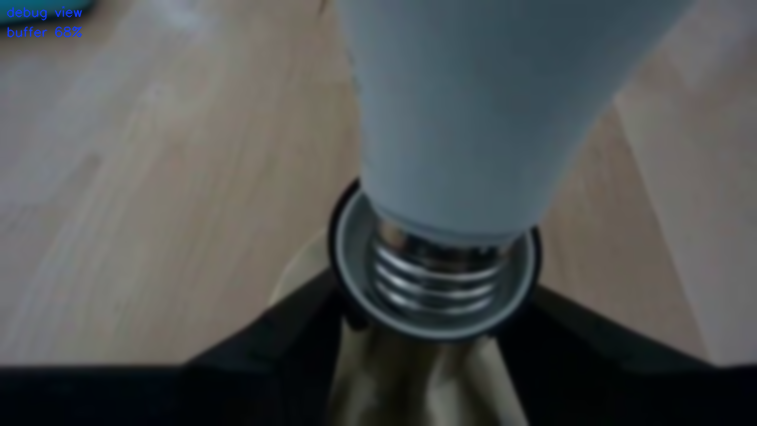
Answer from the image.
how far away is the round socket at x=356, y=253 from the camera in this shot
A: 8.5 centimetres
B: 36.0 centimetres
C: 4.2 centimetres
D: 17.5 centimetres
A
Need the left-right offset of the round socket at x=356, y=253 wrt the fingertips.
1.6 centimetres left.
